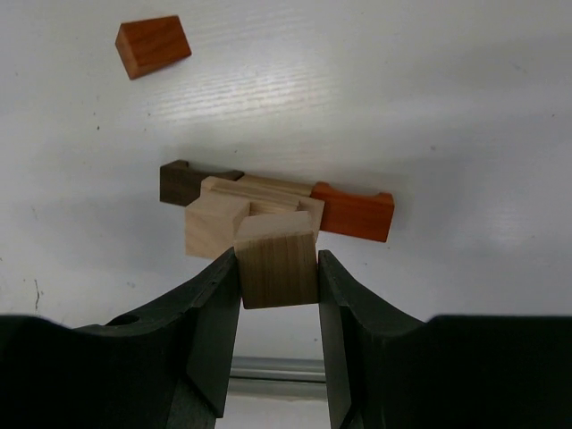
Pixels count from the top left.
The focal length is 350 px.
How long would the reddish-brown block seen at (149, 45) be if I held it up to a ruler? Report lengths in m. Digits only.
0.051
Given the reddish-brown block seen at (149, 45) and the light tan cube seen at (274, 248), return the one farther from the camera.
reddish-brown block
